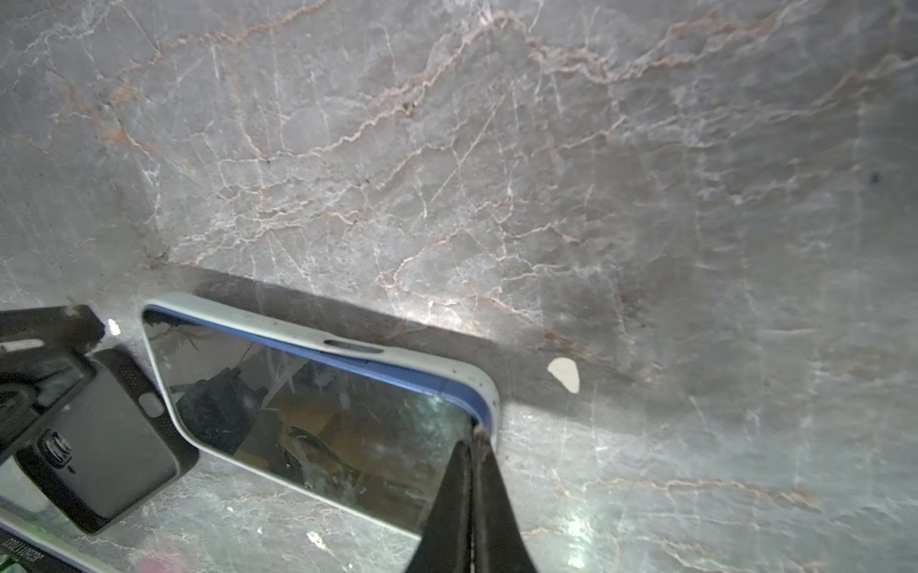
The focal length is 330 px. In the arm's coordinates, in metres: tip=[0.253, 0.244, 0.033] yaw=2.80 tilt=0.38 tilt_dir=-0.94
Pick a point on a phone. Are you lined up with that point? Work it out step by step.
Phone: at (342, 416)
Where the gripper would land: (477, 434)
Gap right in the picture: about -0.054 m
Gap up in the picture: about -0.007 m (measured parallel to the ground, though from here the point appears above the landing spot)
Picture right, in the arm's axes = (cos(yaw), sin(yaw)) = (cos(2.80), sin(2.80)) = (-0.942, 0.335)
Picture up, in the arm's axes = (-sin(yaw), cos(yaw)) = (-0.335, -0.942)
Move = gap right * picture right + gap up * picture up = -0.054 * (-0.942, 0.335) + (-0.007) * (-0.335, -0.942) = (0.053, -0.011) m
Target = tip + move = (0.253, 0.244) + (0.053, -0.011) = (0.306, 0.233) m
Distance to move = sqrt(0.053^2 + (-0.011)^2) = 0.054 m
Lined up (within 0.02 m)? 0.054 >= 0.02, so no
